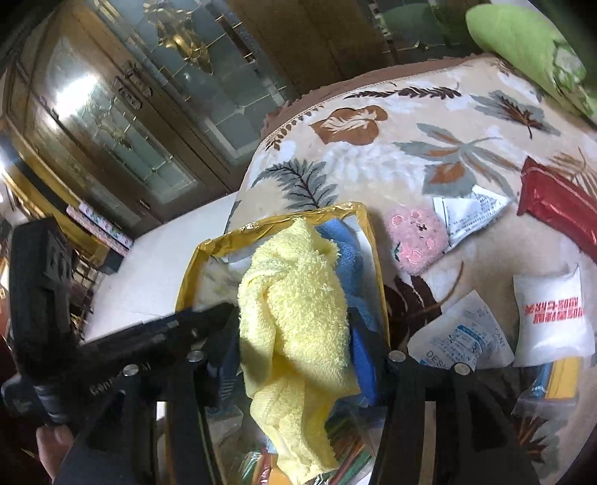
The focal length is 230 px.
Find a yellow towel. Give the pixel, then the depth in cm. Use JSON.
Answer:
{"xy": [294, 313], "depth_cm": 10.0}

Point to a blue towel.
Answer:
(335, 238)

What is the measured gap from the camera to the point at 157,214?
5.468 ft

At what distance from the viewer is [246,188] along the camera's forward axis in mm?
379

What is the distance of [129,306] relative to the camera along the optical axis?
1.390 m

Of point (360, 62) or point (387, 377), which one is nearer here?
point (387, 377)

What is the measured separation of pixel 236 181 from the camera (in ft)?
4.238

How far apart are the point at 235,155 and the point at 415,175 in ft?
3.715

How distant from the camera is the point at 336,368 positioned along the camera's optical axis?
91 mm

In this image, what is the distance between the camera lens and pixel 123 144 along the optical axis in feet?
3.476

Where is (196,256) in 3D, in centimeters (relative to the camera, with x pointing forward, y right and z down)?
(23.9, -11.1, 0.4)

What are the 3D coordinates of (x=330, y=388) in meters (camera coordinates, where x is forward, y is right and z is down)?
(0.092, 0.016, 0.062)

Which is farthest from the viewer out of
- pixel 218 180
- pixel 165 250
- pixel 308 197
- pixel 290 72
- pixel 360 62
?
pixel 165 250

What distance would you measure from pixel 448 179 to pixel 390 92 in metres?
0.269

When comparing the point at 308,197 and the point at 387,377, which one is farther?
the point at 308,197

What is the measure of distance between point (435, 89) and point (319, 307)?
440mm

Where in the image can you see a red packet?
[560,208]

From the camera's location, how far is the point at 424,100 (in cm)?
27.5

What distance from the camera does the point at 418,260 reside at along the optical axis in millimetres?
153

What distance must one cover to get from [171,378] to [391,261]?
169 millimetres

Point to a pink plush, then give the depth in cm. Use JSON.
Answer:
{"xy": [417, 238], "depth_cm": 15.5}
